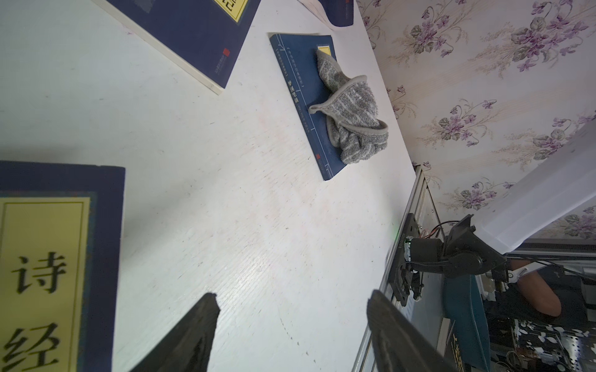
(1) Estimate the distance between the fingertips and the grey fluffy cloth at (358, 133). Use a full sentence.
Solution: The distance separating the grey fluffy cloth from the fingertips is 24.5 centimeters.
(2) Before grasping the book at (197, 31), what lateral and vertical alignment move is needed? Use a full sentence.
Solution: Lining up the fingers on the book at (197, 31) means moving them 9.0 centimeters to the left and 11.8 centimeters up.
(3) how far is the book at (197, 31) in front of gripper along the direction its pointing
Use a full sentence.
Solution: The along-axis distance from the fingertips to the book at (197, 31) works out to 16.7 centimeters.
